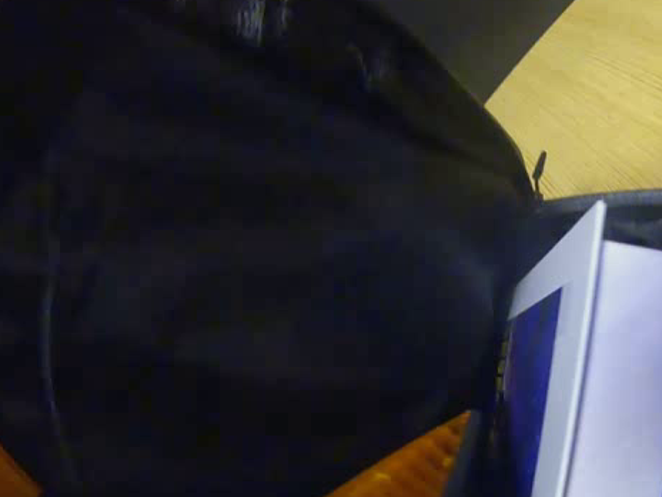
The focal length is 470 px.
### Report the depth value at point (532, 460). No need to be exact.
~8 centimeters

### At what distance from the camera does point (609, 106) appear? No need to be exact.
~31 centimeters

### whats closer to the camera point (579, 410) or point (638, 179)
point (579, 410)

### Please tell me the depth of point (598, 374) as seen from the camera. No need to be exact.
~7 centimeters

